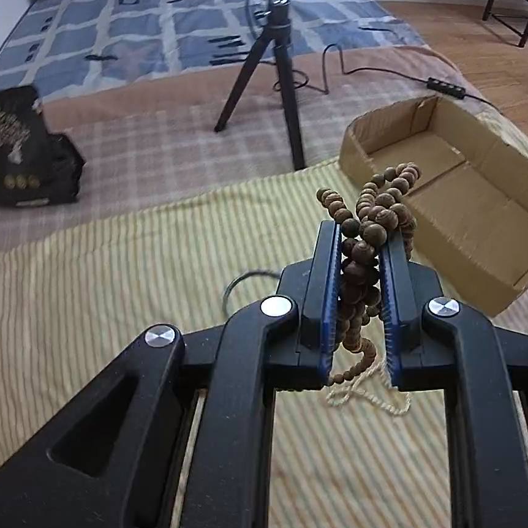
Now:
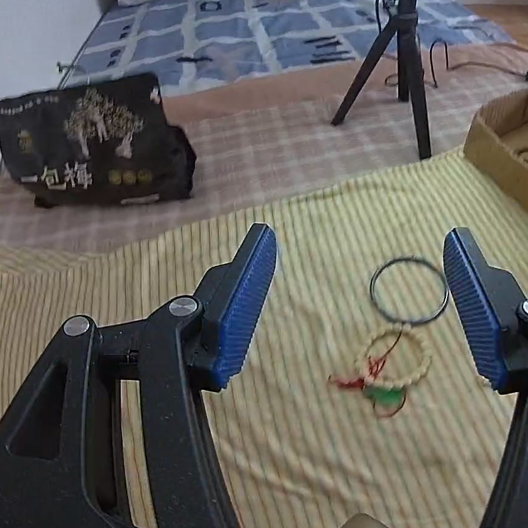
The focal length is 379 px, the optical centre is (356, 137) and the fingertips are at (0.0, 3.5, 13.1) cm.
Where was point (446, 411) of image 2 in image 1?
[287, 423]
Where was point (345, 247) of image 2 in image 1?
[204, 256]
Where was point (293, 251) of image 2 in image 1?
[157, 258]
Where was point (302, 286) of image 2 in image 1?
[162, 292]
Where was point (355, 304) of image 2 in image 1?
[208, 313]
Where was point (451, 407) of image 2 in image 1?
[293, 420]
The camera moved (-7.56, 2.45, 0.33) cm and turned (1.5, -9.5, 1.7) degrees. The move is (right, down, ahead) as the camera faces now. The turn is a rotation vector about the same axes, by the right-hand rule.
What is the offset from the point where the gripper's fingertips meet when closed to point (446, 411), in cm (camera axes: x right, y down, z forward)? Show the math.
Same point in image 1: (287, 423)
Lens distortion: too large to triangulate
Depth ≈ 22.4 cm
Right of the camera ≈ 6.7 cm
Down from the camera ≈ 20.6 cm
From the fingertips = (right, down, depth) - fingertips = (6.7, 20.6, 22.4) - (0.0, 3.5, 13.1) = (6.7, 17.1, 9.3) cm
Between the fingers? no
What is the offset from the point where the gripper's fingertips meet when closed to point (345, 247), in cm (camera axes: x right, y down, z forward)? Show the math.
Same point in image 1: (204, 256)
Lens distortion: too large to triangulate
Depth ≈ 34.4 cm
Right of the camera ≈ -1.1 cm
Down from the camera ≈ 10.2 cm
From the fingertips = (right, down, depth) - fingertips = (-1.1, 10.2, 34.4) - (0.0, 3.5, 13.1) = (-1.1, 6.7, 21.3) cm
Between the fingers? no
